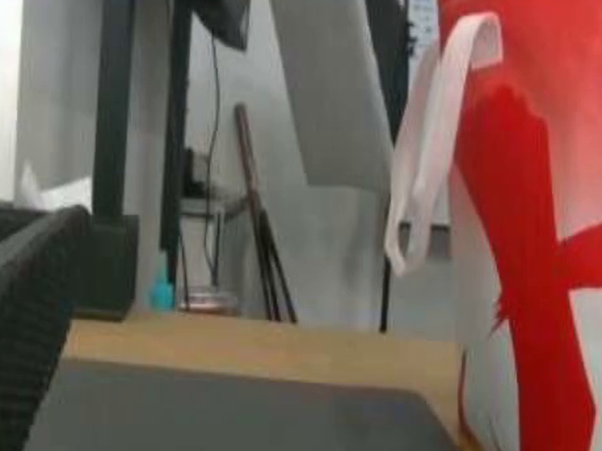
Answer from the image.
the spot at pixel (475, 277) observed depth: 41.5 centimetres
3D distance between the spot at pixel (596, 264) and the spot at pixel (19, 20): 81.1 centimetres
line length the spot at pixel (172, 84) to the spot at pixel (537, 380): 129.2 centimetres
farther from camera (the spot at pixel (320, 171) vs the spot at pixel (172, 84)): The spot at pixel (320, 171)
3D distance between the spot at pixel (91, 431) and the spot at pixel (320, 171): 189.1 centimetres
distance from camera to the spot at pixel (596, 264): 32.5 centimetres
